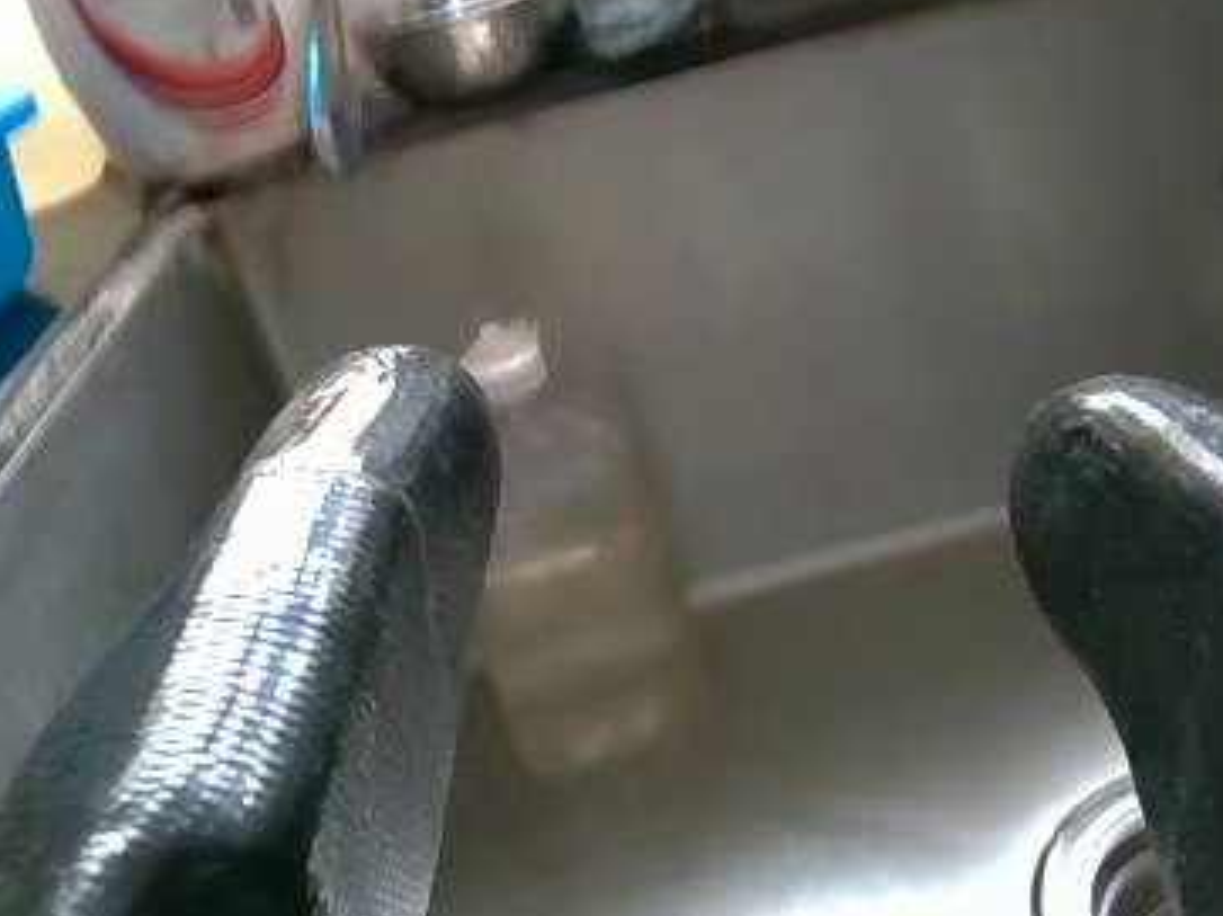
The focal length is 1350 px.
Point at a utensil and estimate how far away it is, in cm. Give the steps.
Pixel: (464, 38)
Edge pixels: (380, 62), (571, 7)
Apparent size = sqrt((571 - 380)**2 + (62 - 7)**2) = 199 px
Real size ~ 7.3 cm
Distance = focal length * real size / apparent size = 1350 * 7.3 / 199 = 49.5 cm
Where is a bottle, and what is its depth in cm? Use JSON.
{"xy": [592, 657], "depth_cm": 50.5}
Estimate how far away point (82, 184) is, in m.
0.502
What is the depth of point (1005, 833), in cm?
44.7
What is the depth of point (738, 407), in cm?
55.6
